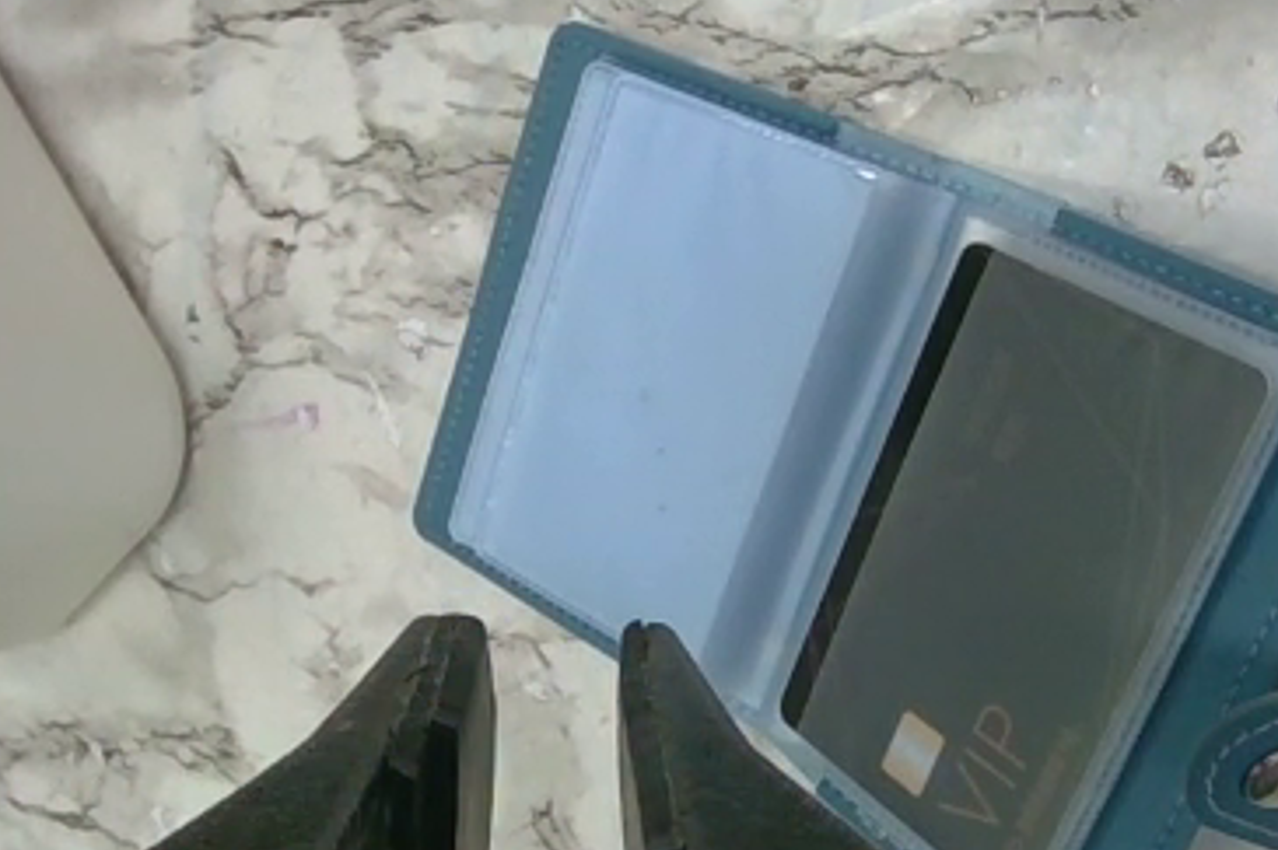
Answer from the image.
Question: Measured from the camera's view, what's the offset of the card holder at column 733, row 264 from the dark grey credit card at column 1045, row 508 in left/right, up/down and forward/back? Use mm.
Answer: left: 42 millimetres, then up: 39 millimetres, then forward: 32 millimetres

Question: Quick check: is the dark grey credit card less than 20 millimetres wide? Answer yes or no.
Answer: no

